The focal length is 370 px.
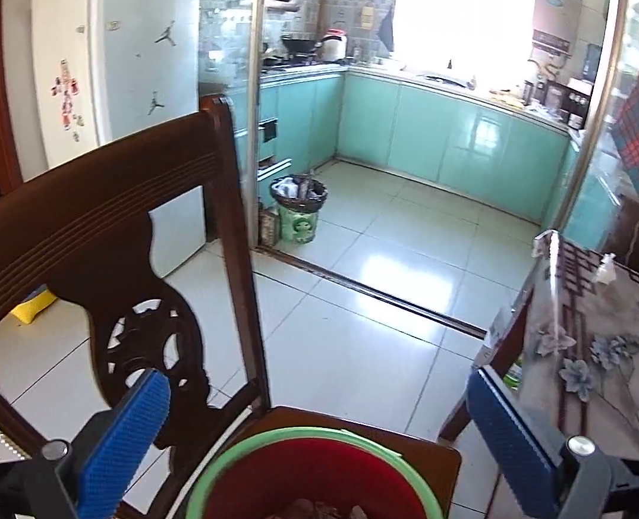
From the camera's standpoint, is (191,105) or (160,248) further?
(160,248)

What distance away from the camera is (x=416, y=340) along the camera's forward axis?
1392 millimetres

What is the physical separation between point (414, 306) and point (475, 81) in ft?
6.544

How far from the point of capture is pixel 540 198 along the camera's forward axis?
225.0cm

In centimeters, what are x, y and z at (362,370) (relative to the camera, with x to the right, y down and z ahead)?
(15.3, 39.6, 126.2)

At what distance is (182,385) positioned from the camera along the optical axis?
17.88 inches

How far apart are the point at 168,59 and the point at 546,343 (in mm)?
1397

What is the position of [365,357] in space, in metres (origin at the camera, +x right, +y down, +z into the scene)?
(0.169, 0.361, 1.312)

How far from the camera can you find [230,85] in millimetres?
1423

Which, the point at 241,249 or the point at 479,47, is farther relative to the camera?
the point at 479,47

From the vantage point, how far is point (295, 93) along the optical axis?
2.022m

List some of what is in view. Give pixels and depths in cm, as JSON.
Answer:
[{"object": "white fridge", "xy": [115, 43], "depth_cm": 88.7}, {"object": "flowered table", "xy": [620, 399], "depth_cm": 31.1}, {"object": "green bin", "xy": [299, 215], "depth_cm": 176.2}]

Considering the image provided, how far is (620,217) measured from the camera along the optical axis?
0.924 meters

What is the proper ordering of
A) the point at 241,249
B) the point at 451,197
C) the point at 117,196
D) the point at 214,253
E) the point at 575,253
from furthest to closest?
1. the point at 451,197
2. the point at 214,253
3. the point at 575,253
4. the point at 241,249
5. the point at 117,196

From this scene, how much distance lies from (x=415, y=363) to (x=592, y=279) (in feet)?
2.846

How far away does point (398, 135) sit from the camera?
2560 millimetres

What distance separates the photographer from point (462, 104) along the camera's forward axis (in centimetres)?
221.8

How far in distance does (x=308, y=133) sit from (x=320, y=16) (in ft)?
4.692
